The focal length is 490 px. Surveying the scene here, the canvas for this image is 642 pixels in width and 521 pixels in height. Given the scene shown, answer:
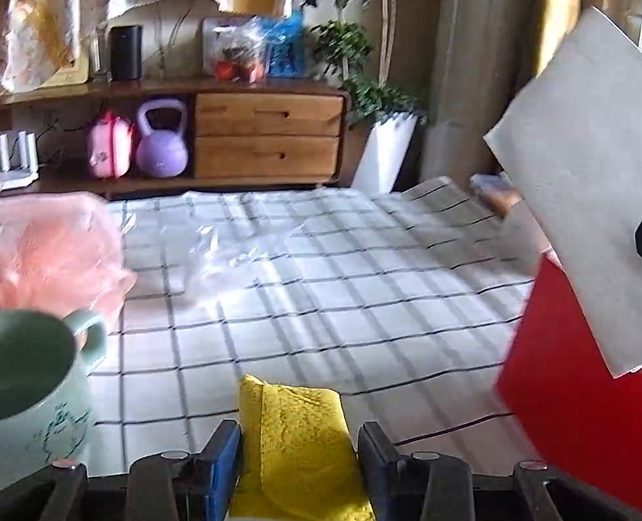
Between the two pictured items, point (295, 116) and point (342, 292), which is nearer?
point (342, 292)

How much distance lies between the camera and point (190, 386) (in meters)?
0.285

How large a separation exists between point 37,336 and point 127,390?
0.077 metres

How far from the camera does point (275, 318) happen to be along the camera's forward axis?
0.359m

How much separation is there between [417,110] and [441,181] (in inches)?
46.48

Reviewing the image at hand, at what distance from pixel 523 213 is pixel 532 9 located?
1.401 m

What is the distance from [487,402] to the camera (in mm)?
297

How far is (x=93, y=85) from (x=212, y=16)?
489mm

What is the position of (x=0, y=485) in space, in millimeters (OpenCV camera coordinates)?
(-137, 93, 161)

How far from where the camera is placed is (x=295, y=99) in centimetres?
154.7

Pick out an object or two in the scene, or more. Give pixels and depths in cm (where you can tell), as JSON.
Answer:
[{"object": "white sheet", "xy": [627, 205]}, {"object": "yellow cloth", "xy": [298, 455]}, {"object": "worktop", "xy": [305, 324], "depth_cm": 35.8}, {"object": "pink mesh puff", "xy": [42, 251]}, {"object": "green mug", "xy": [6, 396], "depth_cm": 21.6}]

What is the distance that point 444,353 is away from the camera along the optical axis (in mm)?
339

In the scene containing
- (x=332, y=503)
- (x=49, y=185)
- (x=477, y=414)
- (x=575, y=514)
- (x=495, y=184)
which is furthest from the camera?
(x=49, y=185)

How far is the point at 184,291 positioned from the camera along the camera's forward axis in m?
0.381

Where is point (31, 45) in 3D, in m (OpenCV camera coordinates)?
(-0.974, -0.769, 1.364)

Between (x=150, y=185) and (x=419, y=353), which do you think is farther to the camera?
(x=150, y=185)

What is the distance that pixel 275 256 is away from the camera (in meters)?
0.448

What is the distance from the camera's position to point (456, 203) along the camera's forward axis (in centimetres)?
60.7
